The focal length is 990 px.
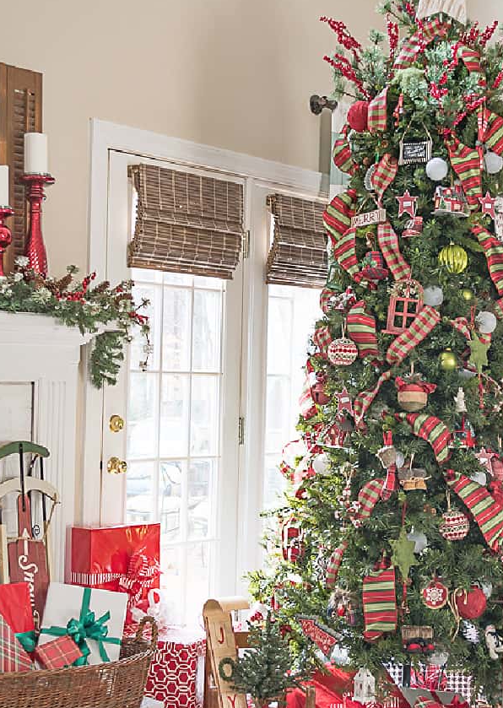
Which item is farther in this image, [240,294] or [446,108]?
[240,294]

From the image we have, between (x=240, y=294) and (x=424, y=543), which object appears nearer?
(x=424, y=543)

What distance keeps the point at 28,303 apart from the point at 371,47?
5.10ft

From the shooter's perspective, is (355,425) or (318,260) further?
(318,260)

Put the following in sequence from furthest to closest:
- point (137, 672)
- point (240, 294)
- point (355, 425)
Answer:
point (240, 294) → point (355, 425) → point (137, 672)

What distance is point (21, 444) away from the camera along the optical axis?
301cm

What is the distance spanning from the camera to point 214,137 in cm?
392

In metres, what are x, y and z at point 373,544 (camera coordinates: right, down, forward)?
(0.41, 0.64, 3.29)

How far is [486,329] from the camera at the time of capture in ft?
10.7

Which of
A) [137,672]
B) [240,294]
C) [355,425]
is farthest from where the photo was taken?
[240,294]

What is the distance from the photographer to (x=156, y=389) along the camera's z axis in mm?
3732

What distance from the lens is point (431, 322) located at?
10.5 feet

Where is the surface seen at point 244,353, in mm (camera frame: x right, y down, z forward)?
(-29, -3, 4044)

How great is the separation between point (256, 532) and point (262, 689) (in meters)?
1.06

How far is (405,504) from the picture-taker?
10.6 feet

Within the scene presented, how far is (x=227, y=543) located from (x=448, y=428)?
1184 millimetres

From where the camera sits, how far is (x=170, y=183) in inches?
145

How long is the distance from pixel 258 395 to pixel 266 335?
0.26 m

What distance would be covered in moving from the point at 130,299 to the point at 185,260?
1.62 ft

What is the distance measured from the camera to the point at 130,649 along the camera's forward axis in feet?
9.81

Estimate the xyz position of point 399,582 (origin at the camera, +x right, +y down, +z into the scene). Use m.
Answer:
(0.49, 0.75, 3.24)

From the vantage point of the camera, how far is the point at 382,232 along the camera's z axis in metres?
3.30

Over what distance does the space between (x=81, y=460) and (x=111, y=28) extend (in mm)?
1545
